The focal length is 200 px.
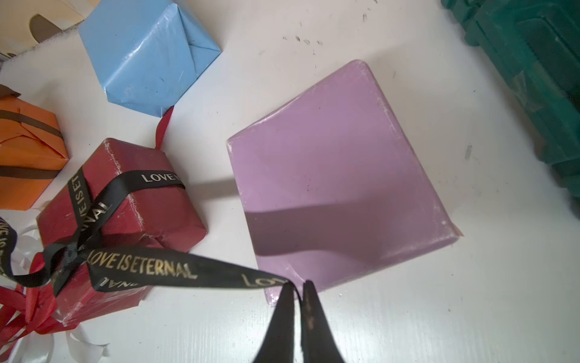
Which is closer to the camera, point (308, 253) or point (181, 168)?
point (308, 253)

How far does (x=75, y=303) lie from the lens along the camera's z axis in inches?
7.32

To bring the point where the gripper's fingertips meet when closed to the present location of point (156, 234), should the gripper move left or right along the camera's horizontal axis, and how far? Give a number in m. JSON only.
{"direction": "left", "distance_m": 0.135}

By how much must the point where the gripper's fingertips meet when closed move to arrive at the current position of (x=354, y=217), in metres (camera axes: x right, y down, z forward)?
(0.040, -0.026, 0.042)

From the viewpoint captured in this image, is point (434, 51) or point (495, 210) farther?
point (434, 51)

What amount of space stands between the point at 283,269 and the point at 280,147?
8.6cm

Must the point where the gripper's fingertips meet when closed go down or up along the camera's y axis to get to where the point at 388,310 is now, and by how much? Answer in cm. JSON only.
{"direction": "down", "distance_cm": 6.4}

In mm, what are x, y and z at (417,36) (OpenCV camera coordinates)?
(133, -143, 220)

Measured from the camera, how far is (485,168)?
183 millimetres

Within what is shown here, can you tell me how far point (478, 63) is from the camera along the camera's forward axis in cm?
19.8

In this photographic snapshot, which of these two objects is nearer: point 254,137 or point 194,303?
point 254,137

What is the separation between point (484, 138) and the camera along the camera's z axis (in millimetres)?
187

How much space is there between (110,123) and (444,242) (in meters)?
0.485

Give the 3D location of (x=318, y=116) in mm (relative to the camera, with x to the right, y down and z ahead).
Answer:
(19, -44, 157)

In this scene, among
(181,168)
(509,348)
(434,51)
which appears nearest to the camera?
(509,348)

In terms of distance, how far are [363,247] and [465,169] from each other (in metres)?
0.135

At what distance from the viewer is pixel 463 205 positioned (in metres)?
0.184

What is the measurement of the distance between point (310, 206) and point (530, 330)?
0.644 ft

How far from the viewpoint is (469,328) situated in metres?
0.169

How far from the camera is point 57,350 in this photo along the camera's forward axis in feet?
0.977

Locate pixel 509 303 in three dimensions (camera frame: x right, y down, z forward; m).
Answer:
(0.174, 0.096, 0.165)

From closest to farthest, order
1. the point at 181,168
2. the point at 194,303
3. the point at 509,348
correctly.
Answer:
the point at 509,348 → the point at 194,303 → the point at 181,168

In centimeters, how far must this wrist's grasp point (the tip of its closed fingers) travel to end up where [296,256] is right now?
4.9

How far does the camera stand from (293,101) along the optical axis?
0.544ft

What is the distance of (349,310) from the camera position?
197mm

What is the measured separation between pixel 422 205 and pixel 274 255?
0.104 m

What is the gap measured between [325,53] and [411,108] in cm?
12.1
